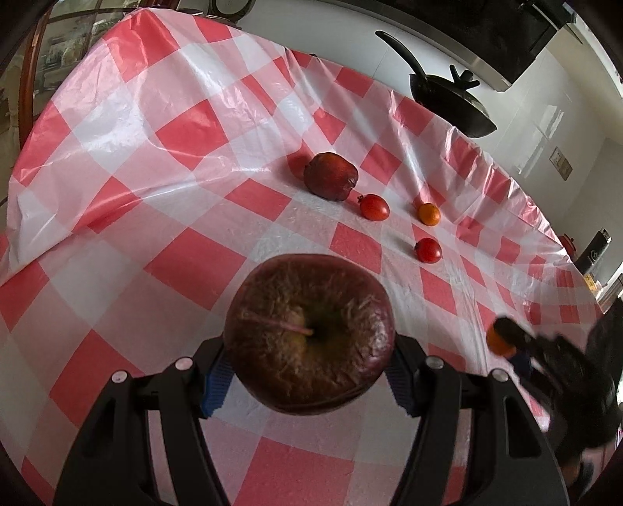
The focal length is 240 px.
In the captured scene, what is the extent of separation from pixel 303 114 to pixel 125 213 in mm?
267

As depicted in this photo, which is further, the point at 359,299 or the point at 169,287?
the point at 169,287

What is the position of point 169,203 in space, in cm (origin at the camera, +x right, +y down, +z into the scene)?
(-12.6, -4.7, 18.4)

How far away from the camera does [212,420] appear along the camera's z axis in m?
0.09

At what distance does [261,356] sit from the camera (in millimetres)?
66

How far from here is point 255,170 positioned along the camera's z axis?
26.6 centimetres

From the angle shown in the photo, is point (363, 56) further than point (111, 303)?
Yes

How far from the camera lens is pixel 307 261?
0.279ft

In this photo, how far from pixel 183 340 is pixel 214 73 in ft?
0.72

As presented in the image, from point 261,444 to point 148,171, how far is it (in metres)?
0.21

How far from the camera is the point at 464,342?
0.680 feet

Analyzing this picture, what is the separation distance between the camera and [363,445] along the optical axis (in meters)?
0.11

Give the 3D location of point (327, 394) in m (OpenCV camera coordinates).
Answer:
(0.005, 0.043, 0.065)

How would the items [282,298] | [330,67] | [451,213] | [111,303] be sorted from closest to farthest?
[282,298] < [111,303] < [330,67] < [451,213]

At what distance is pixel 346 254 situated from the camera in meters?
0.23

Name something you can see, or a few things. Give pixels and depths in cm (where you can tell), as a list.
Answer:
- long handle (402, 52)
- small orange citrus (429, 214): 36.9 cm
- red-and-white checked plastic tablecloth (156, 187): 17.5 cm
- small red cherry tomato (374, 207): 28.9 cm

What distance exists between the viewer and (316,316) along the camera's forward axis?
7.3 centimetres

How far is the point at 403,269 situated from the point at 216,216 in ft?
0.66
